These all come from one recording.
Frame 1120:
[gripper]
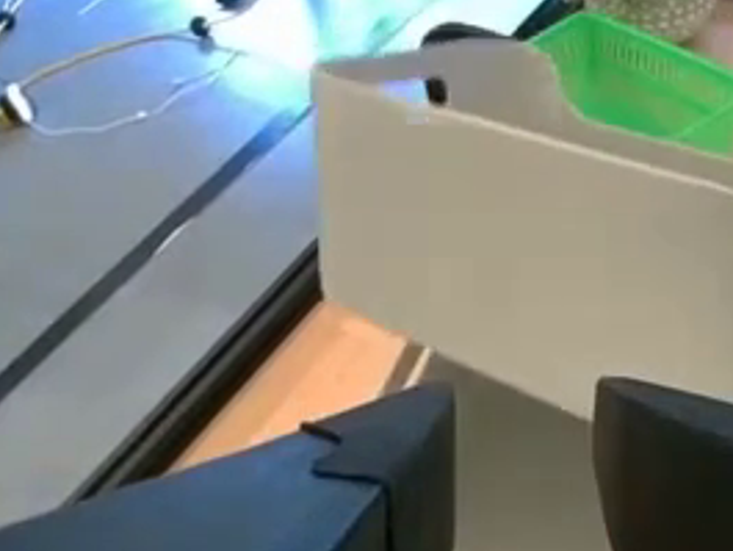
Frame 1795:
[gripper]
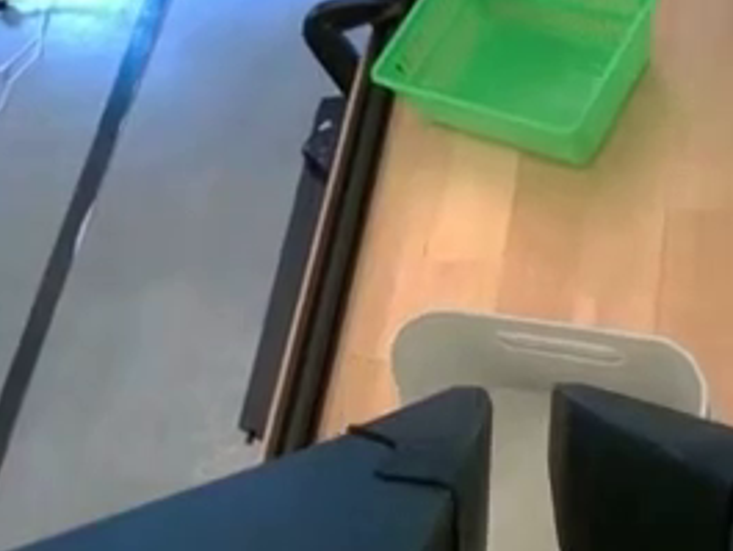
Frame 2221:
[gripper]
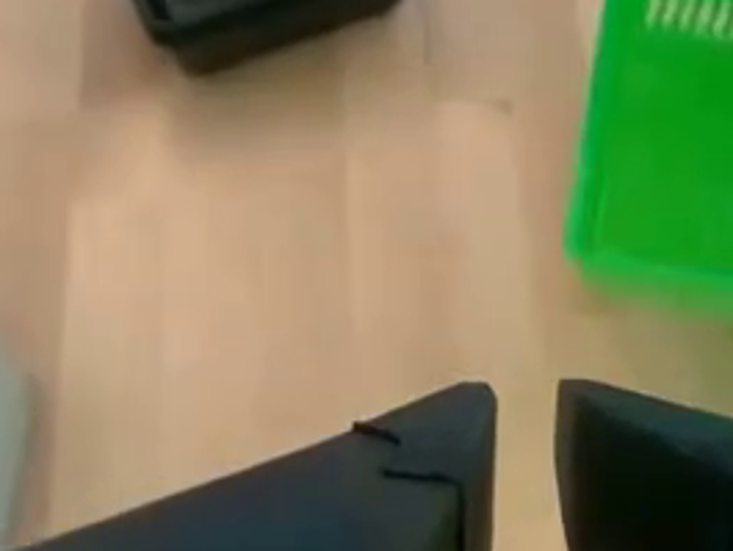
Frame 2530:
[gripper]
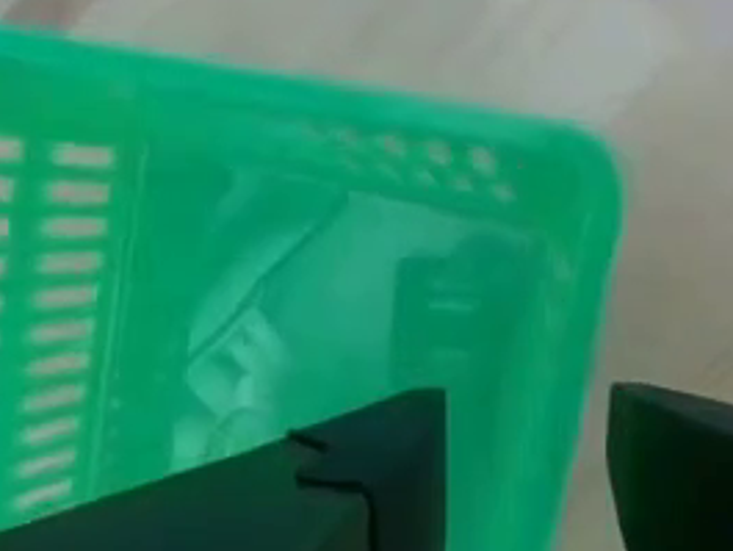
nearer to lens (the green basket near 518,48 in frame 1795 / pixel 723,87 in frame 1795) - Pixel 723,87 in frame 1795.
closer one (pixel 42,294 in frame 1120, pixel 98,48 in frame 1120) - Pixel 42,294 in frame 1120.
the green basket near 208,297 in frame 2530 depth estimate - 0.6 feet.
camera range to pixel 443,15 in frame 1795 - 2.0 feet.
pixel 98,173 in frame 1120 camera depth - 7.2 feet.
